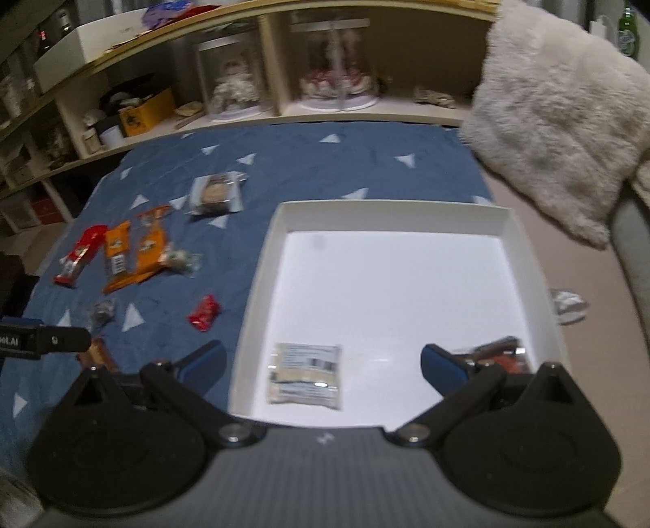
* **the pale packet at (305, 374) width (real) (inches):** 2.8
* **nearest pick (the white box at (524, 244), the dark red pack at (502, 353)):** dark red pack
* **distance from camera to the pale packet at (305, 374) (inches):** 11.3
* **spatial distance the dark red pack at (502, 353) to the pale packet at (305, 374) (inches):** 7.9
